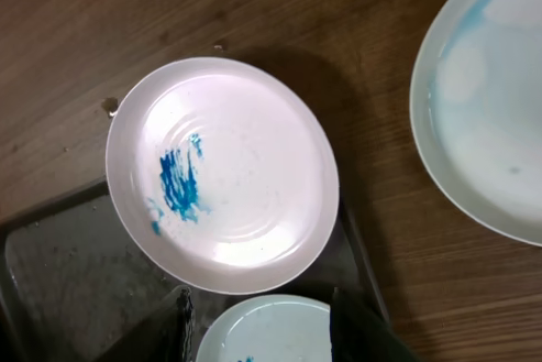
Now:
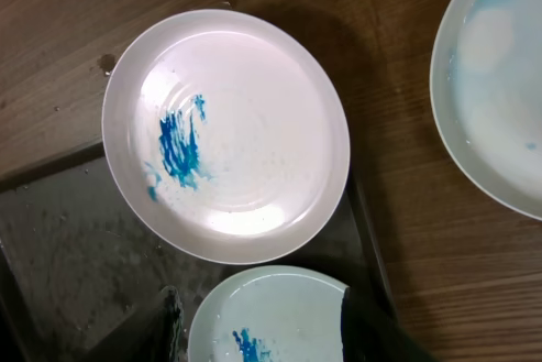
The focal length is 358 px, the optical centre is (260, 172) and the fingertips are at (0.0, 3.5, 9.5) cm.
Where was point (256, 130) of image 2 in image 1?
[251, 165]
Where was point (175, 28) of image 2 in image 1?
[171, 74]
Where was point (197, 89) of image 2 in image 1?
[193, 128]
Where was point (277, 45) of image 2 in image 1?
[264, 86]
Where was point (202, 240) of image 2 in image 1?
[204, 271]
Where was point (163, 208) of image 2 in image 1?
[166, 241]
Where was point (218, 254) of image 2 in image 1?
[220, 285]
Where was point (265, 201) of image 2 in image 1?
[262, 232]
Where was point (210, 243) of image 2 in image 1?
[212, 274]
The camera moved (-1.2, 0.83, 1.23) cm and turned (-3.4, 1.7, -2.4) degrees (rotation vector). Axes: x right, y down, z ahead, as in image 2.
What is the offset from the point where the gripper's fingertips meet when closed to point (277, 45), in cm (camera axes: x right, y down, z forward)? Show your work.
Match in image 1: (264, 86)
Lens distortion: small
With the camera's turn undone = (264, 86) rotated by (3.4, -1.7, 2.4) degrees = (257, 63)
Disparity in x = 257 − 277 = -20 px
Pixels from centre = 257 − 260 = -3 px
Depth = (focal length × move right − pixels from centre × move ahead) ÷ disparity = (358 × (-1.2) − (-3) × 1.23) ÷ (-20) = (-429.6 − (-3.69)) ÷ (-20) = -425.91 ÷ (-20) = 21.3 cm
Right of the camera = (x − centre x) × depth ÷ focal length = (277 − 260) × 21.3 ÷ 358 = 1.0 cm
Down from the camera = (y − centre y) × depth ÷ focal length = (45 − 172) × 21.3 ÷ 358 = -7.6 cm
Offset = (right, down, depth) − fingertips = (1.0, -7.6, 21.3) − (0.0, 3.5, 9.5) = (1.0, -11.1, 11.8) cm
If I closed now, would that point be between the fingertips? no
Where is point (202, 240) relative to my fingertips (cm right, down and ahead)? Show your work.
Match in image 1: (204, 271)
Lens distortion: small
With the camera's turn undone = (204, 271) rotated by (3.4, -1.7, 2.4) degrees = (190, 246)
Disparity in x = 190 − 202 = -12 px
Pixels from centre = 190 − 260 = -70 px
Depth = (focal length × move right − pixels from centre × move ahead) ÷ disparity = (358 × (-1.2) − (-70) × 1.23) ÷ (-12) = (-429.6 − (-86.1)) ÷ (-12) = -343.5 ÷ (-12) = 28.6 cm
Right of the camera = (x − centre x) × depth ÷ focal length = (202 − 260) × 28.6 ÷ 358 = -4.6 cm
Down from the camera = (y − centre y) × depth ÷ focal length = (240 − 172) × 28.6 ÷ 358 = 5.4 cm
Offset = (right, down, depth) − fingertips = (-4.6, 5.4, 28.6) − (0.0, 3.5, 9.5) = (-4.6, 1.9, 19.1) cm
If I closed now, would that point be between the fingertips? no
